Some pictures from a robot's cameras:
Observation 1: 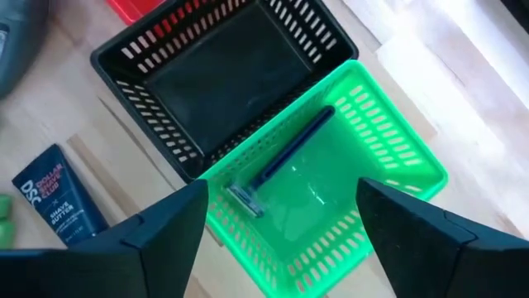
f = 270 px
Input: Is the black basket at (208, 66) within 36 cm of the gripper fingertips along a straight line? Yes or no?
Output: Yes
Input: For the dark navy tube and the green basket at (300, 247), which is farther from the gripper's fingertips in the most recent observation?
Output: dark navy tube
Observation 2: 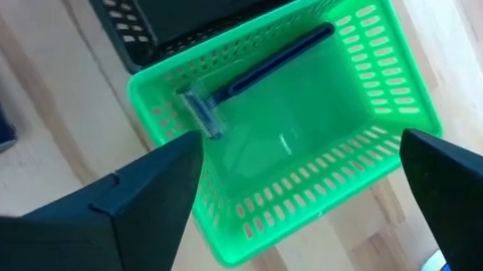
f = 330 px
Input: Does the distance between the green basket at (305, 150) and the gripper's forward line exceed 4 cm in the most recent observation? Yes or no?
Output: Yes
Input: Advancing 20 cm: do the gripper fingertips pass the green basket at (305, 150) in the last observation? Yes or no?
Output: Yes
